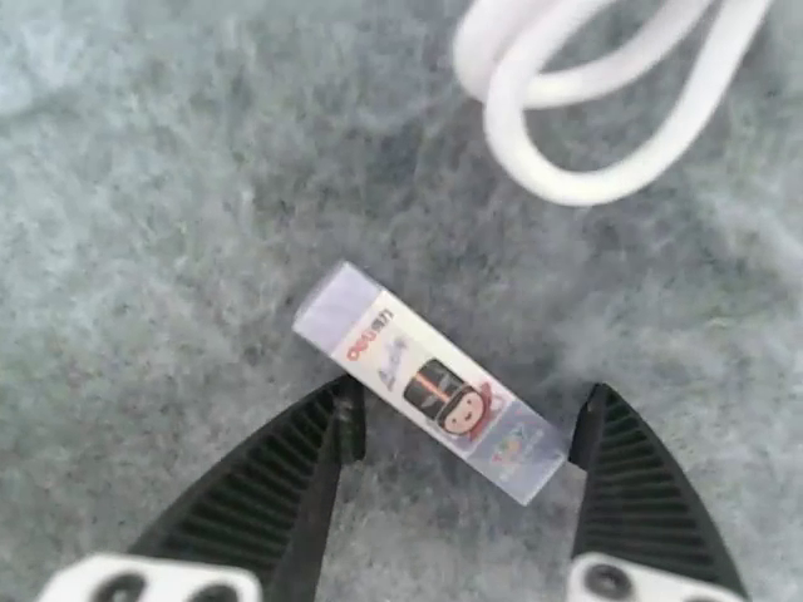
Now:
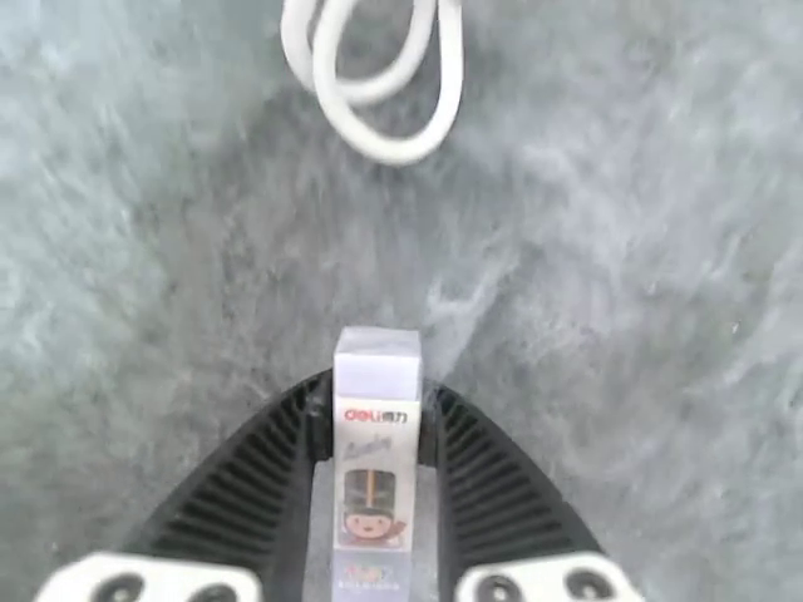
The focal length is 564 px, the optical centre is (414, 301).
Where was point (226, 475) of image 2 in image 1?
on the gripper
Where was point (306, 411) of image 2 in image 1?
on the gripper
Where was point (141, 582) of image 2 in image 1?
on the gripper
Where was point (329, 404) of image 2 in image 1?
on the gripper
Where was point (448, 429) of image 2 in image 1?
on the gripper
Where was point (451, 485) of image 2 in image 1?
on the gripper
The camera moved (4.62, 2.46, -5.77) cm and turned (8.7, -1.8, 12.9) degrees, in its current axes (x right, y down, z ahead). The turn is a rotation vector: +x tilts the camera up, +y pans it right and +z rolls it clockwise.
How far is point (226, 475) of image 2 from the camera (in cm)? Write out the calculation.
Match in image 1: it moves with the camera, so can't triangulate
Estimated depth ≈ 9.3 cm
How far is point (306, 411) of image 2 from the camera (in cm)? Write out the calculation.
Match in image 1: it moves with the camera, so can't triangulate
Estimated depth ≈ 11.5 cm
